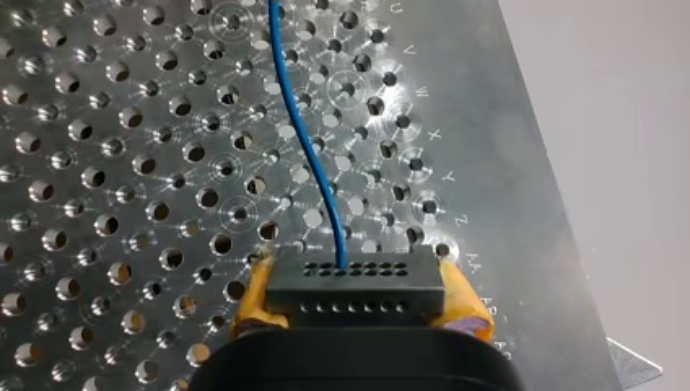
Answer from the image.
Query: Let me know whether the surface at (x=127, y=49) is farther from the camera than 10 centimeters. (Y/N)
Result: Y
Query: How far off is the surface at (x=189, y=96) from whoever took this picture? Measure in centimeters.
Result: Approximately 20.5 centimeters.
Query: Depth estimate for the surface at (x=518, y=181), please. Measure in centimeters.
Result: Approximately 22.4 centimeters.
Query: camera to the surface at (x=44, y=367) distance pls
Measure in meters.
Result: 0.188 meters or so.
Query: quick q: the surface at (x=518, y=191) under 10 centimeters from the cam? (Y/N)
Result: N
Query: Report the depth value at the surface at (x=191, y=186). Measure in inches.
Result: 8.0 inches.
